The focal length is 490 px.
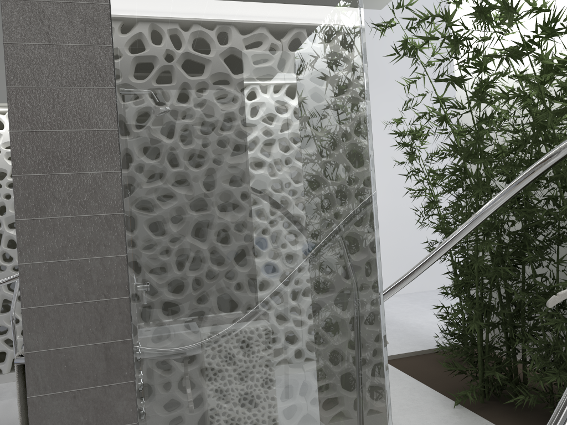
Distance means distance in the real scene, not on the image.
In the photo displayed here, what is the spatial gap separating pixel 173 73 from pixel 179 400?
107cm

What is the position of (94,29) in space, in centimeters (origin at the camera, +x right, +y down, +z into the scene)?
(-60, -58, 155)

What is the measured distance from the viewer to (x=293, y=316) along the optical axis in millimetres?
1706

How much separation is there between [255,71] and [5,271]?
5.14 meters

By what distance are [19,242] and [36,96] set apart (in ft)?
1.47

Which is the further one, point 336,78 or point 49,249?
point 336,78

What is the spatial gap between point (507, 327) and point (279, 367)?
3.60m

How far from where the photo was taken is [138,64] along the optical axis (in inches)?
62.3

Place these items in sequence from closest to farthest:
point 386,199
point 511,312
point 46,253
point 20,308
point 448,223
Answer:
1. point 46,253
2. point 511,312
3. point 448,223
4. point 20,308
5. point 386,199

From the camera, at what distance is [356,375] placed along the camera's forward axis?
1.77 m

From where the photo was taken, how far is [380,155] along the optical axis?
9483 mm

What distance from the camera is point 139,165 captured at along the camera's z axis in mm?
1576

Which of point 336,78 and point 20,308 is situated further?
point 20,308

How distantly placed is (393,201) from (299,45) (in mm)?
8090

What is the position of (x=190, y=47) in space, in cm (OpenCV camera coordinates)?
(-31, -55, 163)

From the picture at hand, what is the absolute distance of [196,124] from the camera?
64.1 inches

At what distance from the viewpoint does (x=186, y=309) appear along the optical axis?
1.61 meters

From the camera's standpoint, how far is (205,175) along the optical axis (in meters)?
1.63

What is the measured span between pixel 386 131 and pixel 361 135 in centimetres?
803

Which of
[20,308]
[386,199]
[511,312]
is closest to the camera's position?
[511,312]

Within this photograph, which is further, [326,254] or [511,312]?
[511,312]

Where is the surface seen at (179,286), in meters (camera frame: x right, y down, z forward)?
(-0.34, 0.24, 1.60)

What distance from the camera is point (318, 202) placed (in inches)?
68.5
